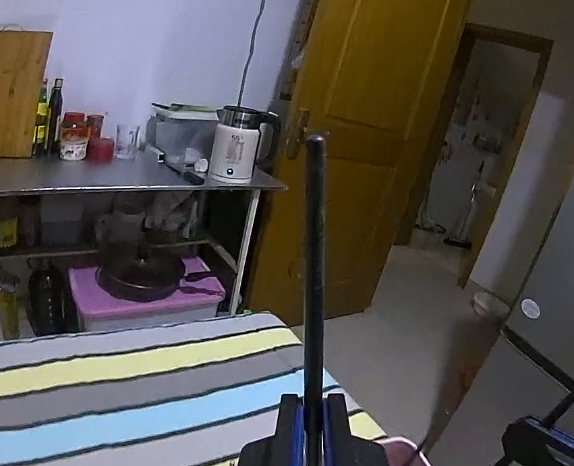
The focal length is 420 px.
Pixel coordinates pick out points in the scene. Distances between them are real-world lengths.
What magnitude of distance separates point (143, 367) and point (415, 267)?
110.26 inches

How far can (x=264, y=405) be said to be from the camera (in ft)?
1.597

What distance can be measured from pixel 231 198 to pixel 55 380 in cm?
126.6

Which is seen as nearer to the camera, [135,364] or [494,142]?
[135,364]

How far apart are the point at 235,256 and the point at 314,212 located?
1454mm

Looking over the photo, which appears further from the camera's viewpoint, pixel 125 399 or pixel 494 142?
pixel 494 142

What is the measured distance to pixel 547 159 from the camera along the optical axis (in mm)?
2384

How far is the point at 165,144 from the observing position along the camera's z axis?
1.445 metres

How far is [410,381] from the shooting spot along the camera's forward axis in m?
1.721

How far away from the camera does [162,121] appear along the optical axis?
1377 mm

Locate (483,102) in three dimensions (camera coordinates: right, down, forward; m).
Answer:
(1.766, -1.265, 3.402)

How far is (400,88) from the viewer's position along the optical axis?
167.2 cm

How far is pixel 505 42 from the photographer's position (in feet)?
8.595

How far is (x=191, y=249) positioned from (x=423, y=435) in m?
1.159

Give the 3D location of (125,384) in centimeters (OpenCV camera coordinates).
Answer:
(-20.3, 18.1, 46.1)

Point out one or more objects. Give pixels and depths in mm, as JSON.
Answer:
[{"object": "black chopstick", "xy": [313, 258], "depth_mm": 97}]

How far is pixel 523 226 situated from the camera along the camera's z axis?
8.399 feet

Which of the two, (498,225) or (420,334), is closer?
(420,334)
